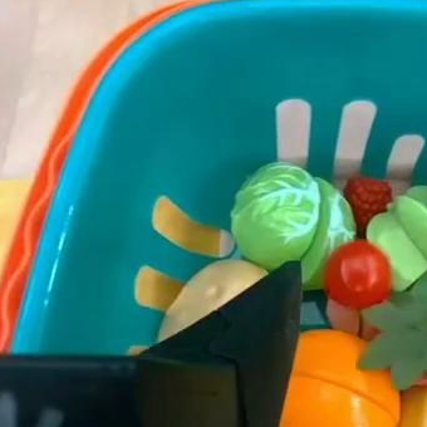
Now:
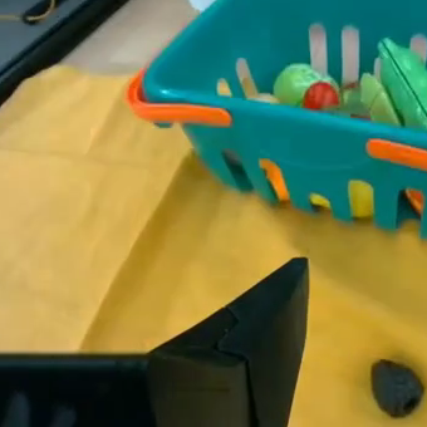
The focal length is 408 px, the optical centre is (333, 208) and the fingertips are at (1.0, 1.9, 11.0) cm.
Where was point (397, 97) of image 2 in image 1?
out of view
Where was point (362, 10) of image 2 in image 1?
[391, 80]
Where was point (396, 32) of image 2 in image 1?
out of view
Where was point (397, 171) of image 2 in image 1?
out of view
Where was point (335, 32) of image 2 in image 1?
[331, 109]
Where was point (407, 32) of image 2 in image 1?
out of view
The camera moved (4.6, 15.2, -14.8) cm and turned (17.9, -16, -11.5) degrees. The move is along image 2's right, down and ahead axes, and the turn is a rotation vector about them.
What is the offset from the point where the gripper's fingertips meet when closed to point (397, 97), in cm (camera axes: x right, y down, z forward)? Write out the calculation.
Same point in image 1: out of view, so can't triangulate
Depth ≈ 26.8 cm
Right of the camera = (x - centre x) * depth / focal length = (397 - 333) * 26.8 / 408 = 4.2 cm
Down from the camera = (y - centre y) * depth / focal length = (97 - 208) * 26.8 / 408 = -7.3 cm
From the fingertips = (right, down, depth) - fingertips = (4.2, -7.3, 26.8) - (1.0, 1.9, 11.0) = (3.2, -9.2, 15.8) cm
Between the fingers? no
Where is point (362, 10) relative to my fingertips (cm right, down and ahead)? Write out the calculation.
Same point in image 1: (391, 80)
Lens distortion: small
With the camera's turn undone = (391, 80) rotated by (-17.9, 16, 11.5) degrees = (523, 233)
Shift in y = 233 - 10 = 223 px
Pixels from centre = 233 - 208 = 25 px
Depth = (focal length * move down - pixels from centre * move ahead) / shift = (408 * 15.2 - 25 * (-14.8)) / 223 = (6201.6 - (-370)) / 223 = 6571.6 / 223 = 29.5 cm
Right of the camera = (x - centre x) * depth / focal length = (362 - 333) * 29.5 / 408 = 2.1 cm
Down from the camera = (y - centre y) * depth / focal length = (10 - 208) * 29.5 / 408 = -14.3 cm
From the fingertips = (right, down, depth) - fingertips = (2.1, -14.3, 29.5) - (1.0, 1.9, 11.0) = (1.1, -16.2, 18.5) cm
Between the fingers? no
